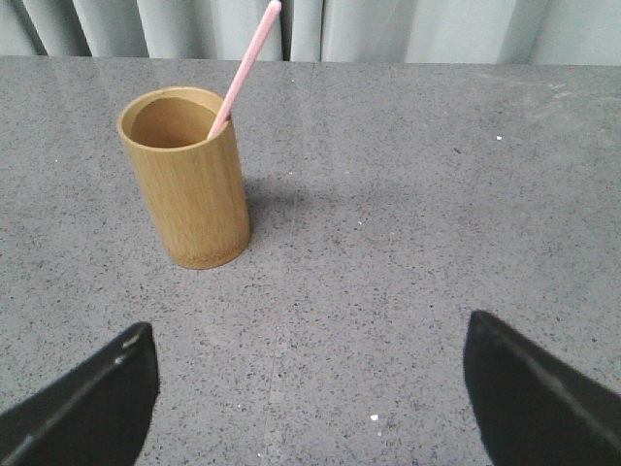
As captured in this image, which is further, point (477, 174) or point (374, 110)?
point (374, 110)

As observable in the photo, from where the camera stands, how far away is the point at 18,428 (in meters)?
0.071

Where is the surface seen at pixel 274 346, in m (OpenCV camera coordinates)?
(-0.025, 0.093, 0.358)

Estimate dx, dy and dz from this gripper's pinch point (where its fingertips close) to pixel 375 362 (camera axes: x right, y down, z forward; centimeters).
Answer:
(4.6, 7.1, 23.2)

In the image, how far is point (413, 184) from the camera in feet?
1.579

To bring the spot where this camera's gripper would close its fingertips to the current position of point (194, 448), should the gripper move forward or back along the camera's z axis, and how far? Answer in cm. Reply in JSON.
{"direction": "forward", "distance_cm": 19.3}

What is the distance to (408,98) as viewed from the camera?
0.589 m

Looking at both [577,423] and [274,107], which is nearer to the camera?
[577,423]

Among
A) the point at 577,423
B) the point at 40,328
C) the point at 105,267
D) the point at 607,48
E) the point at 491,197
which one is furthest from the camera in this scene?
the point at 607,48

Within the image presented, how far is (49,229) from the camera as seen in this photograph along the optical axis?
44.6cm

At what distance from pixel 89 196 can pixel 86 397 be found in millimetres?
438

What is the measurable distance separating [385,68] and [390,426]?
47.0 centimetres

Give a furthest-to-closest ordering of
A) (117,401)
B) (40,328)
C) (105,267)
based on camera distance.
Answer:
(105,267) > (40,328) > (117,401)

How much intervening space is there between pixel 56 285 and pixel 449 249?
0.335 meters

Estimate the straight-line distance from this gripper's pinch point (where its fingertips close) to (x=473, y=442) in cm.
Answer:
24.5

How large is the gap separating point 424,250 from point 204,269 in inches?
7.56

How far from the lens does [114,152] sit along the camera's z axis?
524 mm

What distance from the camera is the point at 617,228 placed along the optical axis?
0.435 m

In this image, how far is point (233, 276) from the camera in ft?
1.324

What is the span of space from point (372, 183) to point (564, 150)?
0.700 ft

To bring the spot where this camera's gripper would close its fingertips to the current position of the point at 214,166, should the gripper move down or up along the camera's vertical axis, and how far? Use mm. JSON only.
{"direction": "up", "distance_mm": 71}

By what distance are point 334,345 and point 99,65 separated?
52.1cm

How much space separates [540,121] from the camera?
1.806 ft

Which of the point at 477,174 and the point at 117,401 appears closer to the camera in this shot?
the point at 117,401

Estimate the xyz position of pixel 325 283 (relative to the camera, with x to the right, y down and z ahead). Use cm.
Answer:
(1.5, 5.2, 39.7)

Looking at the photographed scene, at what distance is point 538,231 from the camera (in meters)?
0.434

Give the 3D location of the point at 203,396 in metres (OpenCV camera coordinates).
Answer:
(-0.072, 0.121, 0.333)
